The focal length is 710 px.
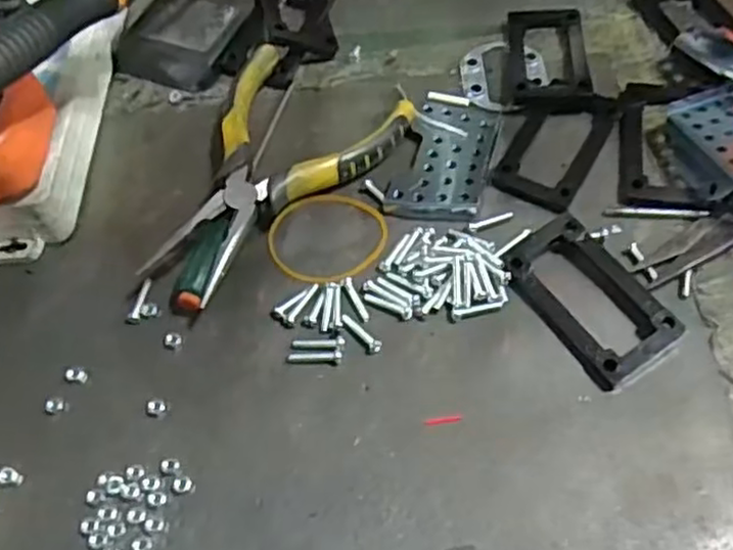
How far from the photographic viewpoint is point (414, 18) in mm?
426

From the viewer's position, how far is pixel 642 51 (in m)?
0.393

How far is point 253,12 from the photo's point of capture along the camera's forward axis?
0.418 metres

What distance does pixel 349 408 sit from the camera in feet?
0.977

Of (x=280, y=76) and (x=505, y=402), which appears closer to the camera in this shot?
(x=505, y=402)

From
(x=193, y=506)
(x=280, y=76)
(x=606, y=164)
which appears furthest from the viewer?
(x=280, y=76)

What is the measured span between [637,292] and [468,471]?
107 millimetres

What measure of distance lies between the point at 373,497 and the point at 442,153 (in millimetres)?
171

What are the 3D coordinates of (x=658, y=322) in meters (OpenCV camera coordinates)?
(0.122, 0.020, 0.296)

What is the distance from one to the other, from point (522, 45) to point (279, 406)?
0.240 metres

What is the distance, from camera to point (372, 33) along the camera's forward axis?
41.8 centimetres

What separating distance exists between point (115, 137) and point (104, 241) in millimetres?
70

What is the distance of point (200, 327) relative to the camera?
0.325 m

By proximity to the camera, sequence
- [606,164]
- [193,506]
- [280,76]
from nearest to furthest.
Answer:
[193,506] → [606,164] → [280,76]

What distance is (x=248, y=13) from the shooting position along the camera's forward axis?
16.48 inches

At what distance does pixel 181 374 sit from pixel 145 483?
48mm

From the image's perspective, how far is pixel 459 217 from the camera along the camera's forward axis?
34.4cm

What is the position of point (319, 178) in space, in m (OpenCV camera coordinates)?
(-0.023, -0.047, 0.344)

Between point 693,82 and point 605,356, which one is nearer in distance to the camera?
point 605,356

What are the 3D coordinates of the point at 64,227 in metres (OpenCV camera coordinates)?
(-0.148, -0.023, 0.352)

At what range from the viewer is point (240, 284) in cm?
33.4

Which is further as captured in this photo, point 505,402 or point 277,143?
point 277,143

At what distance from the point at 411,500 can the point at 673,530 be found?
0.097 m
